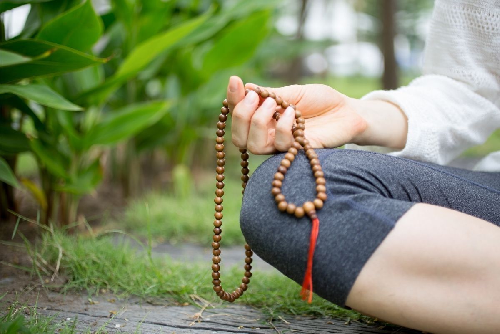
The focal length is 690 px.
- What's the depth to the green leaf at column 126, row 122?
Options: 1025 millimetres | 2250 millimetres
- 1025 millimetres
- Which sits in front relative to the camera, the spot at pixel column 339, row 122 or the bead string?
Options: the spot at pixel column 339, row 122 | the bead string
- the bead string
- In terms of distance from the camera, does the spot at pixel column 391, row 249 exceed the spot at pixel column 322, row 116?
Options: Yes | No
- No
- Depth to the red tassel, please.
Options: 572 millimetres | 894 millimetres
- 572 millimetres
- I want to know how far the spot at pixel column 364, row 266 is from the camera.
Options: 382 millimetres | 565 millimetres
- 565 millimetres
